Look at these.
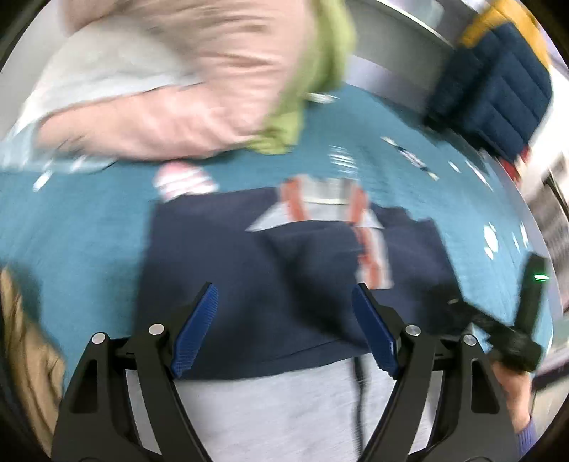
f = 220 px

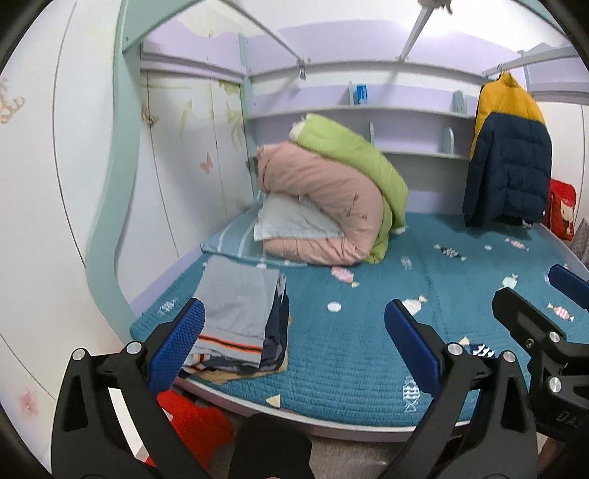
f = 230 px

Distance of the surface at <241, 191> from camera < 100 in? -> Yes.
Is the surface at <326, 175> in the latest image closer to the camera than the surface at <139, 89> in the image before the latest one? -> No.
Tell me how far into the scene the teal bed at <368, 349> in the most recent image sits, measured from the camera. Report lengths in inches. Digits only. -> 20.0
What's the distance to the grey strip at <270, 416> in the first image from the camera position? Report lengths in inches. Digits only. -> 5.6
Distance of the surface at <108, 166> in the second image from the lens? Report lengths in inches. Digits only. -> 19.4
